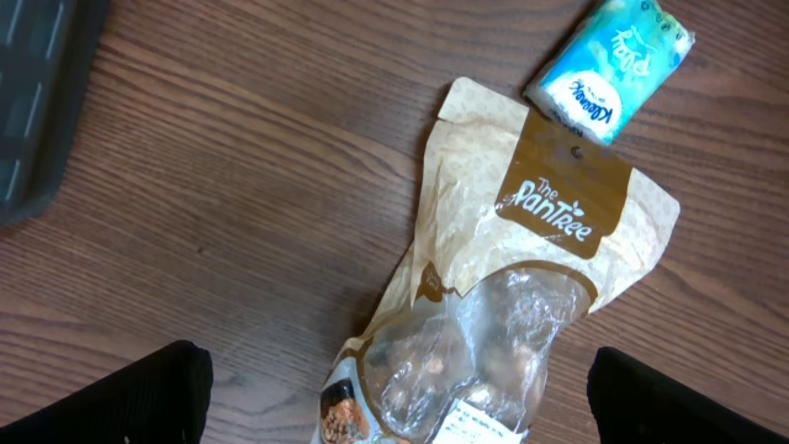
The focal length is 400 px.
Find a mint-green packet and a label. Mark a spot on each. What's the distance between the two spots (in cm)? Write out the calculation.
Mint-green packet: pixel (625, 51), depth: about 20.7 cm
Label: pixel (562, 193), depth: about 20.4 cm
Difference across the image: about 8.2 cm
Depth difference = 20.7 - 20.4 = 0.3 cm
Total distance = sqrt(difference across the image^2 + depth difference^2) = sqrt(8.2^2 + 0.3^2) = 8.2 cm
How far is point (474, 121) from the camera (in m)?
0.210
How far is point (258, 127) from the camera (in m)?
0.229
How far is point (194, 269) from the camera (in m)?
0.236
